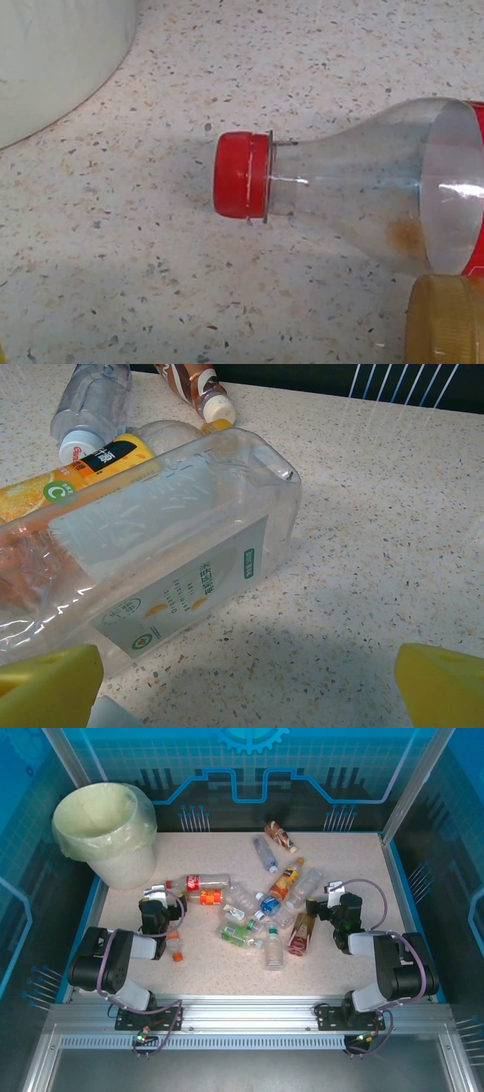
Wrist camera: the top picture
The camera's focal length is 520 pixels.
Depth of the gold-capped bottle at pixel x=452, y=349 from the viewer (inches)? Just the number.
5.2
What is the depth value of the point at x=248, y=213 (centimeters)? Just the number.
17.1
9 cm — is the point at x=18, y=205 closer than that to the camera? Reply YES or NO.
NO
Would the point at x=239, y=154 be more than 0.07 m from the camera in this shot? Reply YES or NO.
YES
